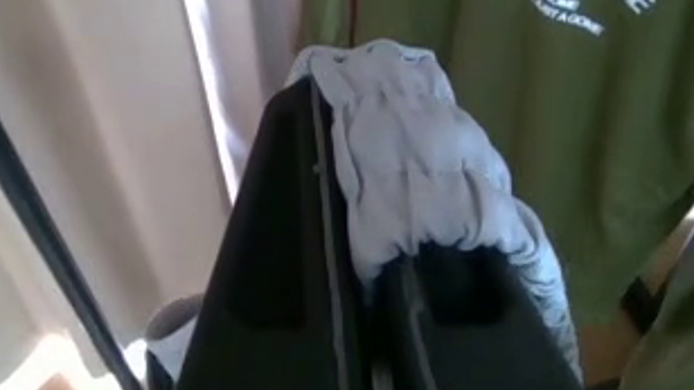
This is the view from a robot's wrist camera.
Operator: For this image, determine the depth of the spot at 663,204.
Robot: It's roughly 585mm from the lens.
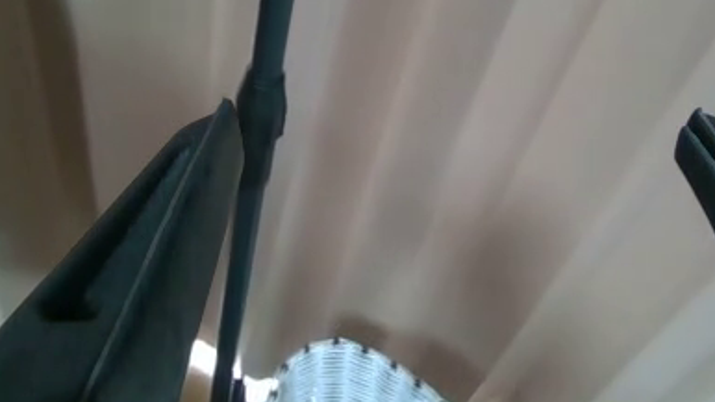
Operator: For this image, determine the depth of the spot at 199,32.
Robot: It's roughly 583mm from the lens.
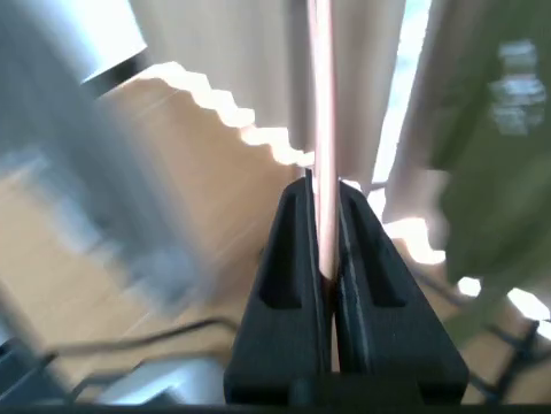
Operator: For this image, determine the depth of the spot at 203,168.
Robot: It's roughly 1408mm from the lens.
